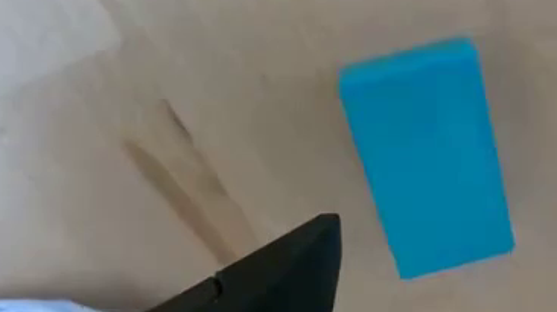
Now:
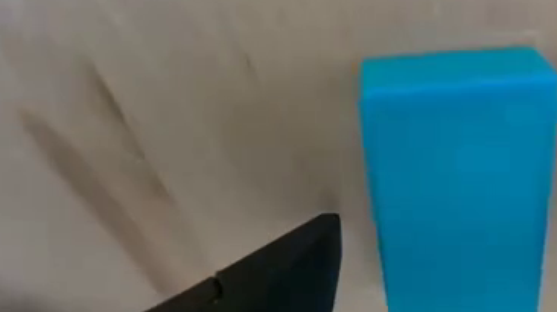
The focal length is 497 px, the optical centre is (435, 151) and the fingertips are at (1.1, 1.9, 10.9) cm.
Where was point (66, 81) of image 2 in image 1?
[149, 113]
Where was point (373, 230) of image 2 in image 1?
[371, 200]
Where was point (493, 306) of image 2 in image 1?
[475, 242]
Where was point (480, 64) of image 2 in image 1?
[423, 54]
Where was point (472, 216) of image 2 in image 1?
[438, 168]
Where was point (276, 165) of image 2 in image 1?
[297, 158]
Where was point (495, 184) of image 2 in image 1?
[448, 140]
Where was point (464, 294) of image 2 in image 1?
[449, 234]
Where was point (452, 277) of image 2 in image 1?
[436, 221]
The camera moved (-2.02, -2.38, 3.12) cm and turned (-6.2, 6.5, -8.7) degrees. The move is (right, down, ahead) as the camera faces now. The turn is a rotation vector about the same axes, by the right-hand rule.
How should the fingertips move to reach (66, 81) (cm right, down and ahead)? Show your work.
Same point in image 1: (149, 113)
Lens distortion: small
With the camera's turn undone = (149, 113) rotated by (6.2, -6.5, 8.7) degrees = (76, 1)
Shift in y = 1 - 81 = -80 px
Pixels from centre = 1 - 151 = -150 px
Depth = (focal length * move down - pixels from centre * move ahead) / shift = (497 * (-2.38) - (-150) * 3.12) / (-80) = (-1182.86 - (-468)) / (-80) = -714.86 / (-80) = 8.9 cm
Right of the camera = (x - centre x) * depth / focal length = (66 - 435) * 8.9 / 497 = -6.6 cm
Down from the camera = (y - centre y) * depth / focal length = (81 - 151) * 8.9 / 497 = -1.3 cm
Offset = (right, down, depth) - fingertips = (-6.6, -1.3, 8.9) - (1.1, 1.9, 10.9) = (-7.7, -3.2, -2.0) cm
Between the fingers? no
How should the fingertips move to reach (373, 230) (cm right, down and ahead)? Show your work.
Same point in image 1: (371, 200)
Lens distortion: small
With the camera's turn undone = (371, 200) rotated by (6.2, -6.5, 8.7) degrees = (310, 132)
Shift in y = 132 - 230 = -98 px
Pixels from centre = 132 - 151 = -19 px
Depth = (focal length * move down - pixels from centre * move ahead) / shift = (497 * (-2.38) - (-19) * 3.12) / (-98) = (-1182.86 - (-59.28)) / (-98) = -1123.58 / (-98) = 11.5 cm
Right of the camera = (x - centre x) * depth / focal length = (373 - 435) * 11.5 / 497 = -1.4 cm
Down from the camera = (y - centre y) * depth / focal length = (230 - 151) * 11.5 / 497 = 1.8 cm
Offset = (right, down, depth) - fingertips = (-1.4, 1.8, 11.5) - (1.1, 1.9, 10.9) = (-2.5, -0.1, 0.6) cm
Between the fingers? maybe
